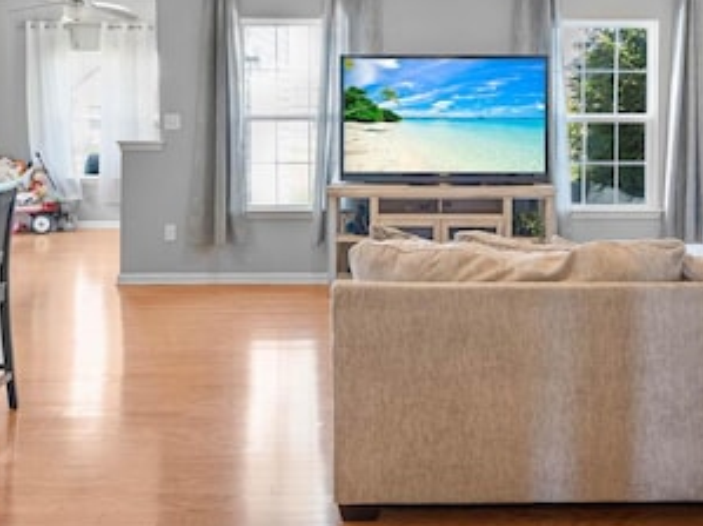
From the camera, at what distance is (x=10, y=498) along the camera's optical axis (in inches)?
120

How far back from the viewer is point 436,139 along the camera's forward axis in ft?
21.0

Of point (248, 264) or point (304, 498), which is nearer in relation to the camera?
point (304, 498)

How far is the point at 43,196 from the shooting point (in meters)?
9.94

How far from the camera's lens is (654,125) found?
6.67 meters

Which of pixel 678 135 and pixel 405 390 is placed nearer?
pixel 405 390

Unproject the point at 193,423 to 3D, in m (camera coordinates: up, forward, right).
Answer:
(-0.60, 3.71, -0.59)

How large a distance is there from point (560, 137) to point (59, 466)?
168 inches

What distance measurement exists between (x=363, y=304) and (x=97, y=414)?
164 cm

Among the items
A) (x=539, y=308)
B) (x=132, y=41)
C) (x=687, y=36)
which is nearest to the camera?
(x=539, y=308)

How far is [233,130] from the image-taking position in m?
6.65

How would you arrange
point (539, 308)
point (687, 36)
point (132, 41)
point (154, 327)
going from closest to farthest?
point (539, 308) < point (154, 327) < point (687, 36) < point (132, 41)

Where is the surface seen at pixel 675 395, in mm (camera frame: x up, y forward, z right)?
(-378, 2687, 927)

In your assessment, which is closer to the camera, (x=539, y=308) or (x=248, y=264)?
(x=539, y=308)

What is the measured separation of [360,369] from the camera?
106 inches

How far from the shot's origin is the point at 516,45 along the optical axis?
6476 millimetres

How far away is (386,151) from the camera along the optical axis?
643 cm

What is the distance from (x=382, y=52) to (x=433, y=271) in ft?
13.5

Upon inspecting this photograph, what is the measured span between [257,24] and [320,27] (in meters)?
0.47

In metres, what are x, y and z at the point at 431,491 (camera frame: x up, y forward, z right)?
(-0.65, 2.75, 0.23)

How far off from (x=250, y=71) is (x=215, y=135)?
56 cm

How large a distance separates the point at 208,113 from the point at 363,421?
4.35m

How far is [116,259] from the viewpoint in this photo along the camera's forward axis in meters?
8.17
